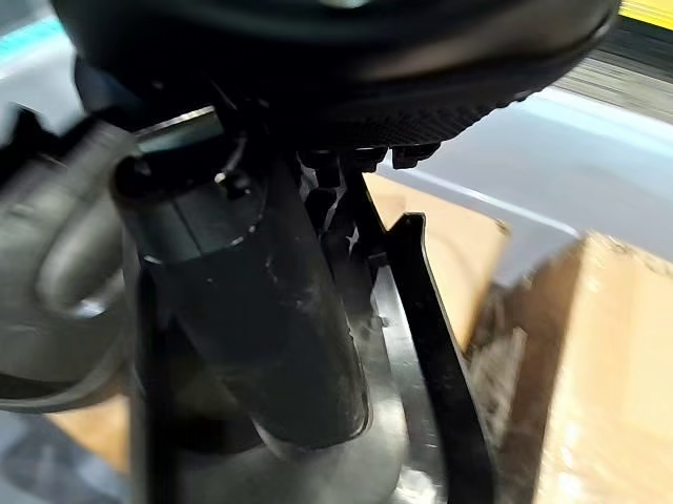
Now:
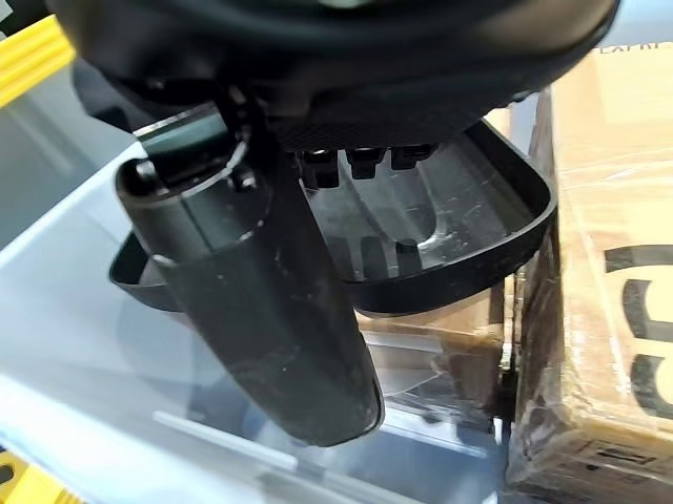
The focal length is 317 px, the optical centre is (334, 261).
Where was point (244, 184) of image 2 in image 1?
on the gripper
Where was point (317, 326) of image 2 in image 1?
on the gripper
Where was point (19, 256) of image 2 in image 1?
out of view
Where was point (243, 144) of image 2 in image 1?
on the gripper
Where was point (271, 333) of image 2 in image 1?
on the gripper
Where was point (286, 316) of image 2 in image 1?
on the gripper
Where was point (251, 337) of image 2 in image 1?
on the gripper
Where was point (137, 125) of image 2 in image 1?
on the gripper
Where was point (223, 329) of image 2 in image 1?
on the gripper
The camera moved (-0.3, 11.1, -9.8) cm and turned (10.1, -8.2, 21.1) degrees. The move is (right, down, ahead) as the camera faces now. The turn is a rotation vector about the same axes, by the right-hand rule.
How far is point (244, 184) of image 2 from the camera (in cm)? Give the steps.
Match in image 1: it moves with the camera, so can't triangulate
Depth ~ 5.1 cm
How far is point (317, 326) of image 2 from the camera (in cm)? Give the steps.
Match in image 1: it moves with the camera, so can't triangulate
Depth ~ 6.8 cm
